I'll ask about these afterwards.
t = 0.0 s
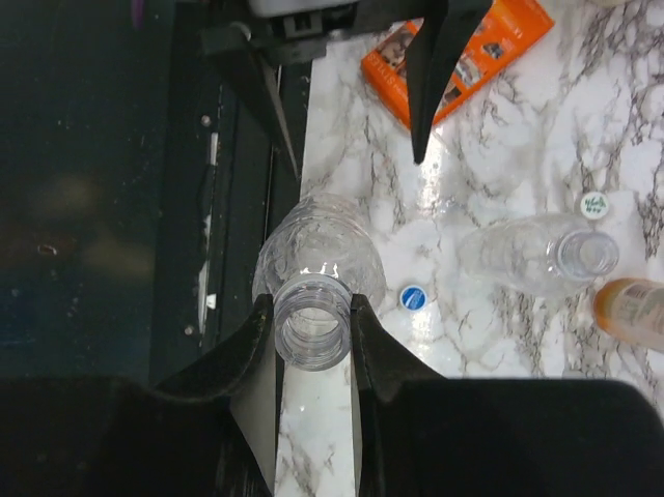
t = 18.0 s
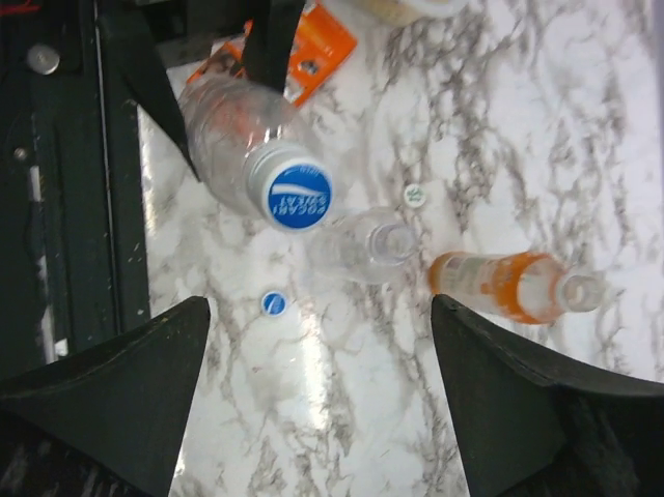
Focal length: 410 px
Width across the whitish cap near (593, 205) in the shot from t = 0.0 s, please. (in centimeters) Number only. 2.8
